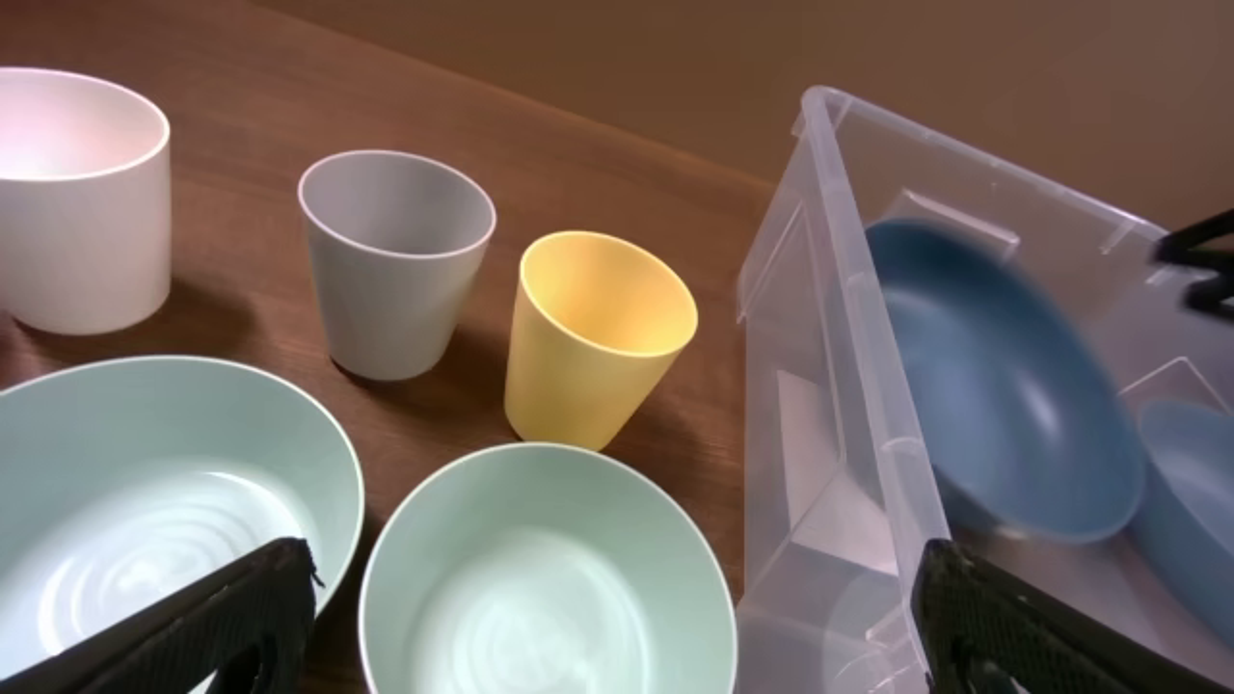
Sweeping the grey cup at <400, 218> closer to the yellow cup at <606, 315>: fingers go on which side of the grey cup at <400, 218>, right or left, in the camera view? left
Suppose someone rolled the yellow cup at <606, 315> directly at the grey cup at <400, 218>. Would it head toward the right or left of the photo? left
